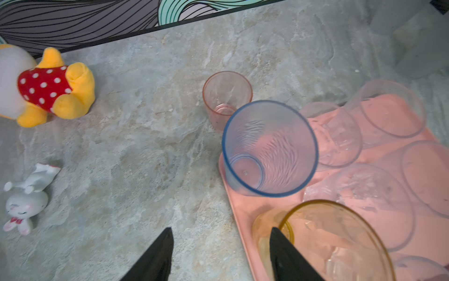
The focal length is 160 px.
<question>How far forward of the tool tip is the red dotted dress, along the tool axis?
1: 43.3 centimeters
2: 21.1 centimeters</question>
<answer>2</answer>
<question>Where does the white rabbit figurine located at (x=41, y=178) sit laterally compared with the fingertips?
1: right by 27.8 centimeters
2: left by 27.8 centimeters</question>
<answer>2</answer>
<question>Determine the left-right offset of the red dotted dress from the fingertips.
1: left by 28.5 centimeters
2: right by 28.5 centimeters</question>
<answer>1</answer>
<question>The white rabbit figurine located at (x=41, y=178): still ahead of the fingertips after they advance 30 centimeters in the direction they face?
1: Yes
2: No</question>
<answer>2</answer>
